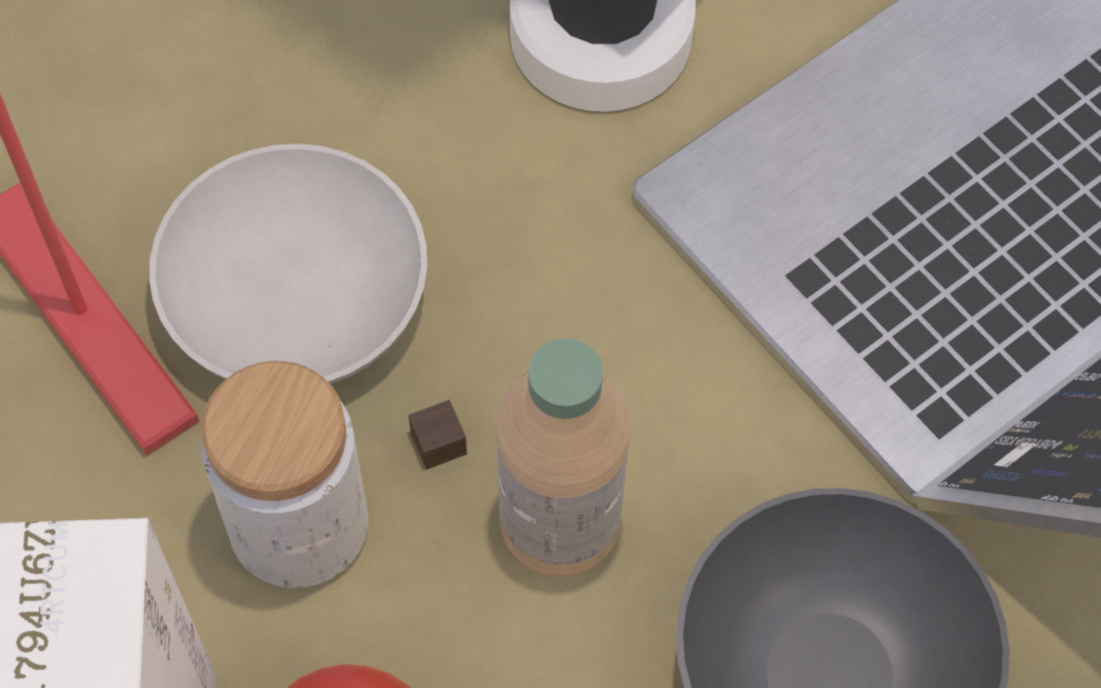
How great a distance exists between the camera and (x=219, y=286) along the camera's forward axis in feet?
3.444

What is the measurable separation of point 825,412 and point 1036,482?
13.0 cm

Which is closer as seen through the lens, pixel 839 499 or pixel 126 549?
pixel 126 549

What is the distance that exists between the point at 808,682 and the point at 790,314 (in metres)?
0.183

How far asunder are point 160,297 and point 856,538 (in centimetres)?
34.5

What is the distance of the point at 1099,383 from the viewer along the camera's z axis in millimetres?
992

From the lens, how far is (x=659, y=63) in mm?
1078

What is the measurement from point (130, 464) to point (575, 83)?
0.291 metres

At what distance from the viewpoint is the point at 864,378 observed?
1024mm

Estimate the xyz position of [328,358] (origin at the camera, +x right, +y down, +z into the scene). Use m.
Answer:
(-0.107, 0.007, 1.032)

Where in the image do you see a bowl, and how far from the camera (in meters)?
(288, 262), 1.057 meters

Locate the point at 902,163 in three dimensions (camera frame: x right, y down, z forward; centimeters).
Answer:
(17.7, -9.1, 107.7)

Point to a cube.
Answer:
(438, 434)

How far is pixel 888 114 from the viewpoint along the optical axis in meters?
1.089

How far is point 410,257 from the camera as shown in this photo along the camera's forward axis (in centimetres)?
103.7

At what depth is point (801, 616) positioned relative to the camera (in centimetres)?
97.9

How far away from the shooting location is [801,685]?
965 mm

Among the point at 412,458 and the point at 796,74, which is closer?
the point at 412,458
